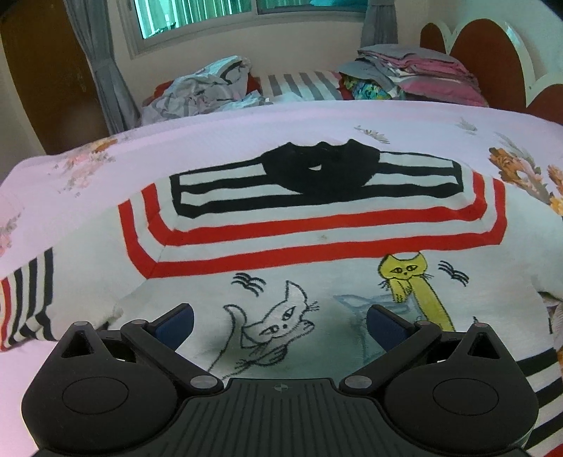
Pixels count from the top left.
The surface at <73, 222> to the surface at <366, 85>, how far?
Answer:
~46.6 in
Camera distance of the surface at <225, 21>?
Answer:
That's 46.7 in.
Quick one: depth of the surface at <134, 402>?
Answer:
1.9 in.
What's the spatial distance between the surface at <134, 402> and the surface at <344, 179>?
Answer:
The distance is about 11.6 in.
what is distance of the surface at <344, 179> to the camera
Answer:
Estimated at 11.6 in.
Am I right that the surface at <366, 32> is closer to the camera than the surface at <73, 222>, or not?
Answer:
no
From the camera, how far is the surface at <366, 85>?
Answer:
I'd estimate 38.6 in.
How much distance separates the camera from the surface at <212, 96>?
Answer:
It's 43.4 in away.
